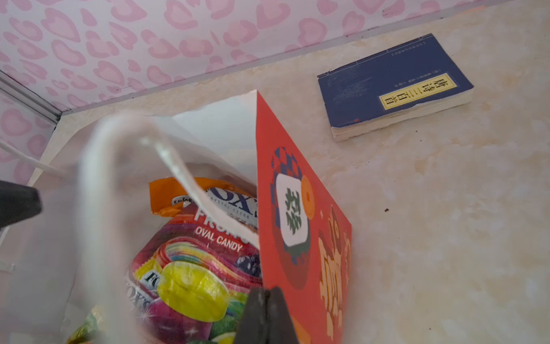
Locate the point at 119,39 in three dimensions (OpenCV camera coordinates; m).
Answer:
(-0.336, -0.268, 0.552)

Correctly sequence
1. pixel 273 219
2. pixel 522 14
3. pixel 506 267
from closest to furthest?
1. pixel 273 219
2. pixel 506 267
3. pixel 522 14

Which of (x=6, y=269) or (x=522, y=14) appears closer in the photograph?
(x=6, y=269)

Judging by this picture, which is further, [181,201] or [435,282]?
[435,282]

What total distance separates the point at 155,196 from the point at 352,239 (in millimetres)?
247

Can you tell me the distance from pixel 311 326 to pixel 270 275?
6.0 centimetres

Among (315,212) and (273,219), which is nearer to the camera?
(273,219)

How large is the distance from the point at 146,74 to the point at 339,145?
50.5 cm

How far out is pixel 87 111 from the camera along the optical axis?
71.0cm

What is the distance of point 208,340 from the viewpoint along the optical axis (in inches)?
7.25

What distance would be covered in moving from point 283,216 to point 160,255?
0.353 ft

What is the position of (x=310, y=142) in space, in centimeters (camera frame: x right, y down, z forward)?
(5.6, -4.4, 43.0)

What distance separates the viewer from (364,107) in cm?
40.3

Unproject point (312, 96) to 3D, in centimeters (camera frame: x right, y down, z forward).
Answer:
(6.5, -12.3, 46.5)

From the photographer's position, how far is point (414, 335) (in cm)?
29.8

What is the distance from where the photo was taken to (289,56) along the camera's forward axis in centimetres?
53.7

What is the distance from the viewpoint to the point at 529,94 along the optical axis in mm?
350

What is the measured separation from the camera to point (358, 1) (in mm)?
461

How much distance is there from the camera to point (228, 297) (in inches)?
7.62

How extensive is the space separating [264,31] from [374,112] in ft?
0.91

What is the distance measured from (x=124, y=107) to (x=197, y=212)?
0.58 metres

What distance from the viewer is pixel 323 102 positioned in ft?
1.43

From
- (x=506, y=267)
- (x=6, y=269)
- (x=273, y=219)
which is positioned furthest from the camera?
(x=506, y=267)
